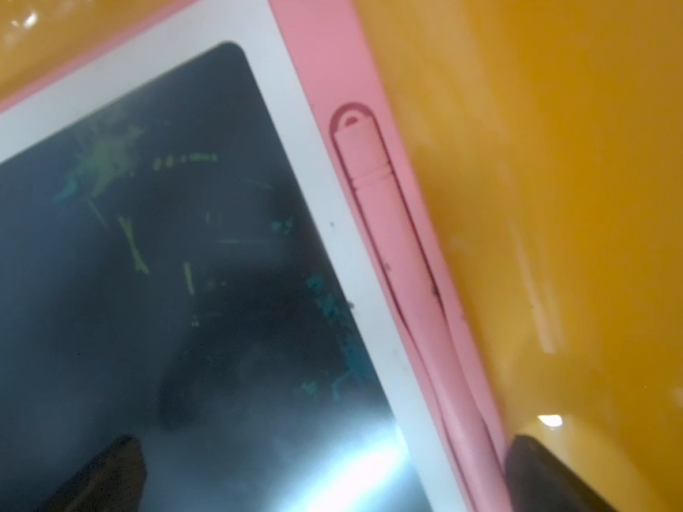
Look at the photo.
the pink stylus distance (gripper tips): 67 mm
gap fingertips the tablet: 62 mm
